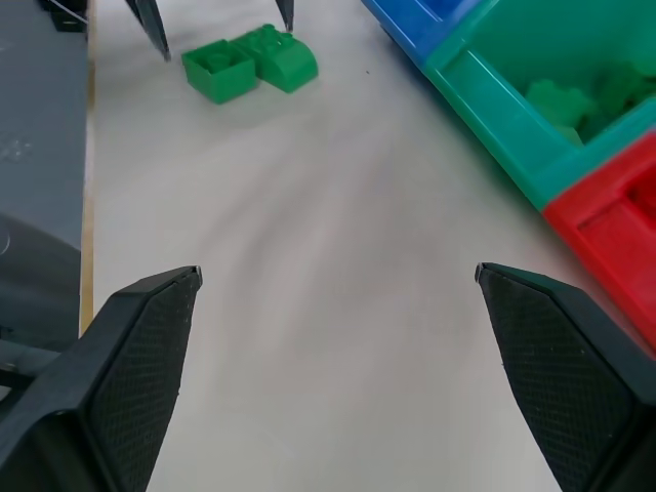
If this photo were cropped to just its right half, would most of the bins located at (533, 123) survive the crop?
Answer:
yes
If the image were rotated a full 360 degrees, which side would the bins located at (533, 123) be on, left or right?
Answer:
right
